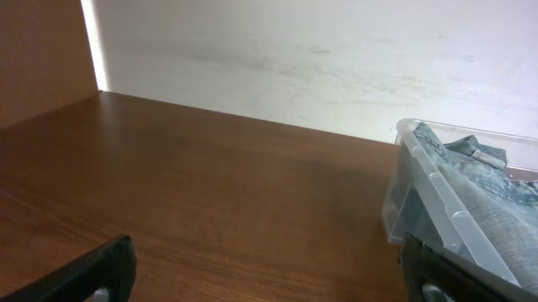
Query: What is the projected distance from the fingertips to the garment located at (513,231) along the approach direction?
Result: Approximately 0.078 m
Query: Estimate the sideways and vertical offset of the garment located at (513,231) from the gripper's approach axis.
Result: Right 0.175 m / down 0.064 m
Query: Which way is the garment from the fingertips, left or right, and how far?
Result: Right 0.175 m
